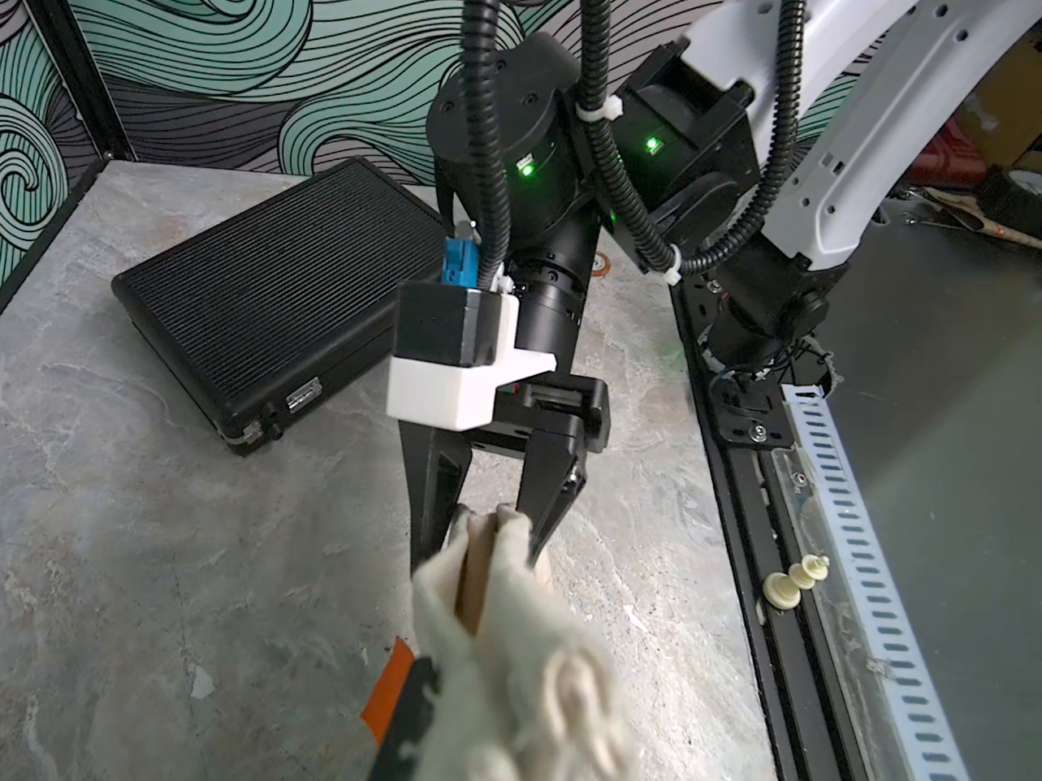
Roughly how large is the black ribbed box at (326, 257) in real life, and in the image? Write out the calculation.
True size ≈ 29.1 cm
Edges: (174, 373), (411, 194)
Size in the image = √((411 − 174)² + (373 − 194)²) = 297 px
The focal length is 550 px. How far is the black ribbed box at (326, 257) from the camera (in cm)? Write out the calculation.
Distance = focal length × true size / size in the image = 550 × 29.1 / 297 = 53.9 cm
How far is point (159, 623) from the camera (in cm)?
40.3
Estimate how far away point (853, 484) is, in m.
0.484
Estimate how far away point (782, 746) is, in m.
0.377
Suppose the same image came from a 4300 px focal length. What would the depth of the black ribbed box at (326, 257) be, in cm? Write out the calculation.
Distance = focal length × true size / size in the image = 4300 × 29.1 / 297 = 421.3 cm
